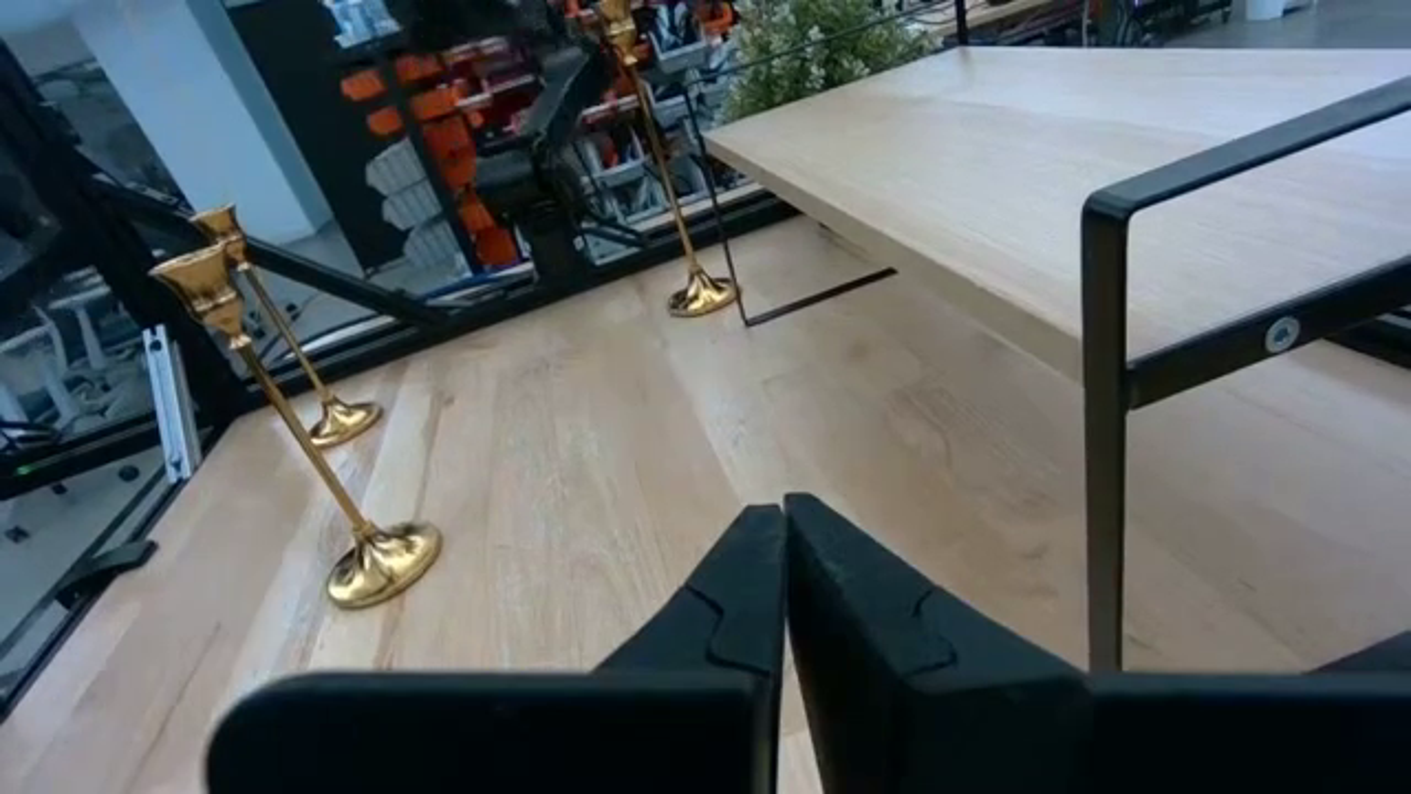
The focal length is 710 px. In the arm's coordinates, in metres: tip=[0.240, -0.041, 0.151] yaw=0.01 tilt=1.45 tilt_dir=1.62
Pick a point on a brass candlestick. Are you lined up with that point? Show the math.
Brass candlestick: pixel (393, 552)
Going straight down, the gripper lands: below the image
Offset right in the image ≈ -0.238 m
Offset up in the image ≈ 0.225 m
Image right, in the arm's axes = (cos(yaw), sin(yaw)) = (cos(0.01), sin(0.01)) = (1.000, 0.010)
Image up, in the arm's axes = (-sin(yaw), cos(yaw)) = (-0.010, 1.000)
Move = offset right × image right + offset up × image up = -0.238 × (1.000, 0.010) + 0.225 × (-0.010, 1.000) = (-0.240, 0.223) m
Target = tip + move = (0.240, -0.041) + (-0.240, 0.223) = (0.000, 0.182) m
Distance to move = √((-0.240)² + 0.223²) = 0.328 m
Lined up (within 0.02 m)? 0.328 ≥ 0.02, so no
